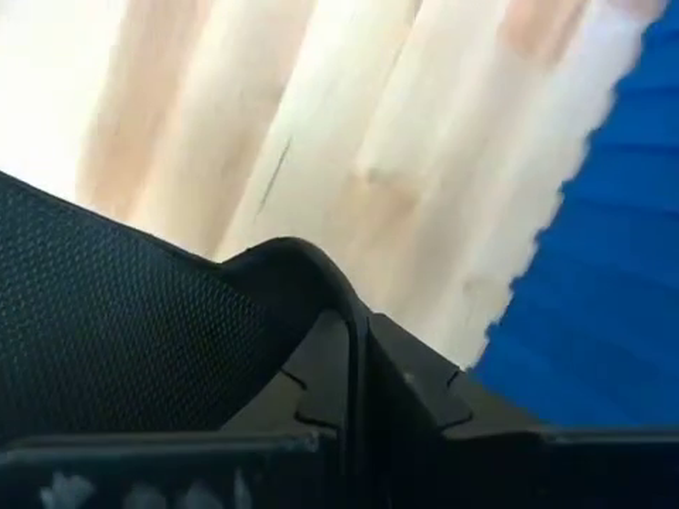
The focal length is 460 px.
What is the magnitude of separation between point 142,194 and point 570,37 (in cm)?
24.0

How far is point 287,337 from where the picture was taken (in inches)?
5.90

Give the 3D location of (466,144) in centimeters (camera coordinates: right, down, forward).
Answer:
(6.8, -6.0, 25.3)

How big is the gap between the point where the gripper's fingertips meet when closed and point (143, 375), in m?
0.080

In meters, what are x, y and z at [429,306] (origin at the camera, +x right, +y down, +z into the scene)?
(0.052, 0.030, 0.271)

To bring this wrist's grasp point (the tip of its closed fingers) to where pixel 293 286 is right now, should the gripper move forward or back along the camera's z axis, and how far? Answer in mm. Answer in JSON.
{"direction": "forward", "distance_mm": 29}

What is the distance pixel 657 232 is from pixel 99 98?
0.259 m

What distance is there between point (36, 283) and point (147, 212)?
8.3 centimetres

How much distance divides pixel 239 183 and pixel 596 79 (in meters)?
0.208

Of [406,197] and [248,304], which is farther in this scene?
[406,197]

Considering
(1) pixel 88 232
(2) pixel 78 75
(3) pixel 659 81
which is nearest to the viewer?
(1) pixel 88 232

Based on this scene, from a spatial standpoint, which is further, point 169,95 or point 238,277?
point 169,95

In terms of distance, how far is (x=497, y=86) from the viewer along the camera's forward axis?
25.0 centimetres

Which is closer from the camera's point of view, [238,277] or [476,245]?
[238,277]

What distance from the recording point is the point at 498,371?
0.274 meters

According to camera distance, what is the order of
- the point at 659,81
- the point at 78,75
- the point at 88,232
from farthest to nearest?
1. the point at 659,81
2. the point at 78,75
3. the point at 88,232

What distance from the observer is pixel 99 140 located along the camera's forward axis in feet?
0.670

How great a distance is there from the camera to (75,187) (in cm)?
20.6

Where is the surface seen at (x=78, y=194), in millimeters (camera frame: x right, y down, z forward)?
(-120, -28, 207)

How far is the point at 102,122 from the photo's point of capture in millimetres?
203

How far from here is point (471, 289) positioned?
0.276 m

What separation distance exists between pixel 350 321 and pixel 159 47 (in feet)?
0.558

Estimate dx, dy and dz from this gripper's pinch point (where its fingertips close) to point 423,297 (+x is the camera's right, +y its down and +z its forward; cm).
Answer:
(4.2, 0.7, 16.0)

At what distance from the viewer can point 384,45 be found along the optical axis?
0.749ft

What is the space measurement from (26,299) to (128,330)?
0.104 ft

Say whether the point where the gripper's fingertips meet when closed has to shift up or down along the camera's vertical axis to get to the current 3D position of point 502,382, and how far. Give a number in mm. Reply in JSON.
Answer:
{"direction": "down", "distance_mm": 55}

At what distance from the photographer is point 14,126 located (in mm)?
194
